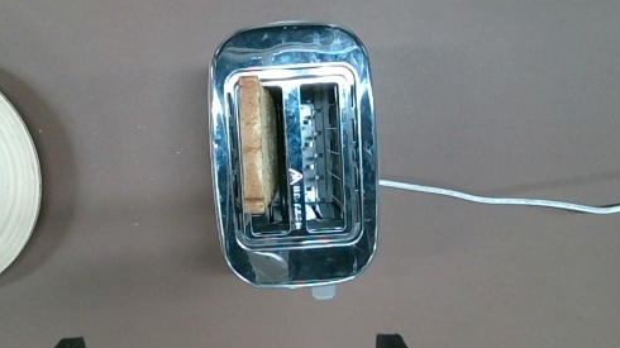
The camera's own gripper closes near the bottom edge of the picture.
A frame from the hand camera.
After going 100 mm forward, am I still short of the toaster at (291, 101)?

yes

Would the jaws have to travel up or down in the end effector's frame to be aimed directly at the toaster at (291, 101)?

up

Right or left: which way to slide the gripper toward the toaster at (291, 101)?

right

